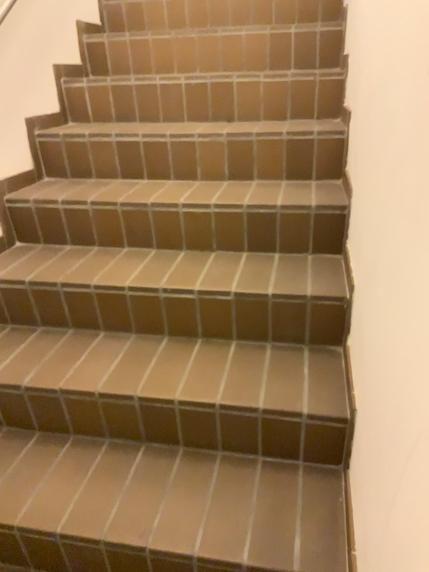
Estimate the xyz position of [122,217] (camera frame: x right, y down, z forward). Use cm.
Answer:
(-31, -22, 166)

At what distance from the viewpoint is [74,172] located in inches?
75.7

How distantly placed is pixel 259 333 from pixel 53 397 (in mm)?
602

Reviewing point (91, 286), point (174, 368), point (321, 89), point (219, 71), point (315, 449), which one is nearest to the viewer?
point (315, 449)

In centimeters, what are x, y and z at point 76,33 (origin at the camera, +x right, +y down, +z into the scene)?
(-62, -111, 217)

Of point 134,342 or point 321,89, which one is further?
point 321,89

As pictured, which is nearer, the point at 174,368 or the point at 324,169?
the point at 174,368

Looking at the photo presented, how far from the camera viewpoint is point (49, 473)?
123 cm

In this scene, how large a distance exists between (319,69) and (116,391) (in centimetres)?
154

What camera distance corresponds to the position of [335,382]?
124 centimetres

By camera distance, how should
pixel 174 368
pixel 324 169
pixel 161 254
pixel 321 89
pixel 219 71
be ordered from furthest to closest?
pixel 219 71
pixel 321 89
pixel 324 169
pixel 161 254
pixel 174 368

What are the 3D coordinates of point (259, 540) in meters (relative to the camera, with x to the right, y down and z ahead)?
(0.10, 0.57, 1.04)

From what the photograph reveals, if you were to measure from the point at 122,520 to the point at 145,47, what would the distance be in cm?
196

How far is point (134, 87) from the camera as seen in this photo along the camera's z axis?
2.02m

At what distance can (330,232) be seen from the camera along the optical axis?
1521mm

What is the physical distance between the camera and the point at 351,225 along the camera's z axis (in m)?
1.34

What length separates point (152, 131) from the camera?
1.81 metres

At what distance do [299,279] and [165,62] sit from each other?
53.4 inches

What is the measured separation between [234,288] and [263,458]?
0.46 metres

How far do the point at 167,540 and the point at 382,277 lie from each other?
735mm

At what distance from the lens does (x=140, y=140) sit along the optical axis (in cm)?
182

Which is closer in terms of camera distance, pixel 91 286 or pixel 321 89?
pixel 91 286

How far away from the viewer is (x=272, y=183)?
1.71 metres
